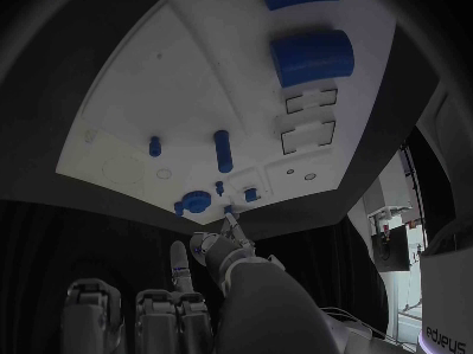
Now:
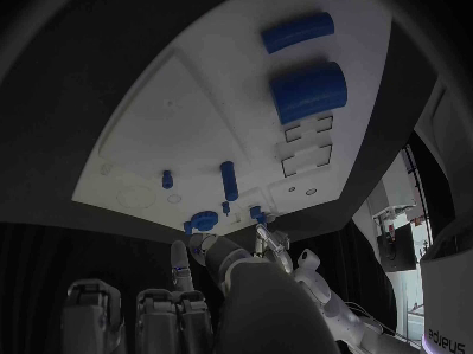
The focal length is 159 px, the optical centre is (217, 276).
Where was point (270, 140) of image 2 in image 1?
[270, 111]
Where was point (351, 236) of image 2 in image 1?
[346, 233]
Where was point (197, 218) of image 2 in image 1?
[188, 198]
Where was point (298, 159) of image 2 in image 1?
[298, 136]
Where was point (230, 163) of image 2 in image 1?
[225, 133]
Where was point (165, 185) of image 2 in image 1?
[152, 152]
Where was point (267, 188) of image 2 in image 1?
[264, 169]
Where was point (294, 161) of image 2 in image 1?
[294, 138]
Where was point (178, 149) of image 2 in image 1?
[168, 112]
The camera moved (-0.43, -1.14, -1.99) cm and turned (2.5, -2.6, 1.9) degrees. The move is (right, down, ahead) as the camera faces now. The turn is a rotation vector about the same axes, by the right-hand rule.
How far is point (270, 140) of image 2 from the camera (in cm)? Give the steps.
Same point in image 1: (270, 111)
Lens distortion: too large to triangulate
Estimated depth ≈ 15.8 cm
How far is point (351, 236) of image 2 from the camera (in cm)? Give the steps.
Same point in image 1: (346, 233)
Lens distortion: too large to triangulate
Estimated depth ≈ 114.4 cm
